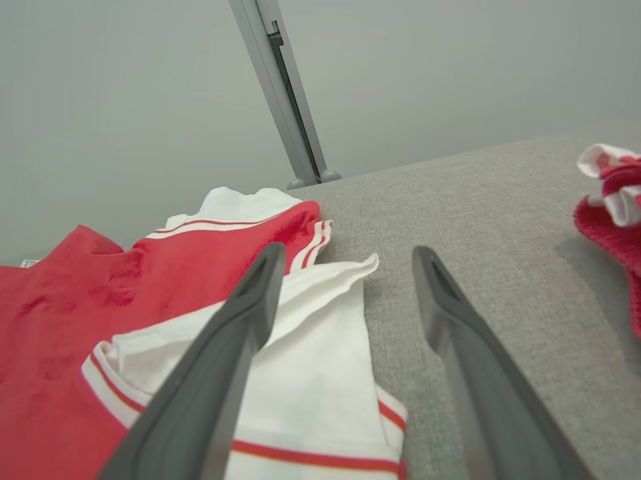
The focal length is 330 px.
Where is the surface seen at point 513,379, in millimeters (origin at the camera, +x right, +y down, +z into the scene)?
(38, 28, 62)

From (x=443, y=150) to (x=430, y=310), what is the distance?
1.867 ft

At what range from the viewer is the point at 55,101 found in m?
0.595

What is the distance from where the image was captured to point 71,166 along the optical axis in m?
0.665

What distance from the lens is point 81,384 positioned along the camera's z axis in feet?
0.571

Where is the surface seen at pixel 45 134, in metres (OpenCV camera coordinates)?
(-0.504, -0.195, 0.631)

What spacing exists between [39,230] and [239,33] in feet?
2.077

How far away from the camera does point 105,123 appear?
2.004ft

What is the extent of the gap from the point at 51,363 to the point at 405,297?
201mm

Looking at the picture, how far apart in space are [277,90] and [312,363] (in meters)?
0.510

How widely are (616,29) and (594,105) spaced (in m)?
0.115

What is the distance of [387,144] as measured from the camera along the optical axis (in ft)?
1.943

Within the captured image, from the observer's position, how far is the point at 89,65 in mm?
557

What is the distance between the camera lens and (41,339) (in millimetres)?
209

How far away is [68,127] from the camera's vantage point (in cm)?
62.0

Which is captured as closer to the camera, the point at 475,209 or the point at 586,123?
the point at 475,209

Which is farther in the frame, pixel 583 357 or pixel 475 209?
pixel 475 209

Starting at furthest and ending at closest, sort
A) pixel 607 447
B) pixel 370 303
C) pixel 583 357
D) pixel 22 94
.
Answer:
pixel 22 94 > pixel 370 303 > pixel 583 357 > pixel 607 447

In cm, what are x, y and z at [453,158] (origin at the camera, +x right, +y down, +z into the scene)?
(13.3, -8.3, 32.0)

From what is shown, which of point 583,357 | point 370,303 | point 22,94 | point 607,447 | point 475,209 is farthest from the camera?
point 22,94

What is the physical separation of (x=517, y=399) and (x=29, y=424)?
20.8 centimetres

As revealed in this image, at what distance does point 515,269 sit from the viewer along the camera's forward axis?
0.171 metres

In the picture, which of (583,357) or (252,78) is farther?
(252,78)
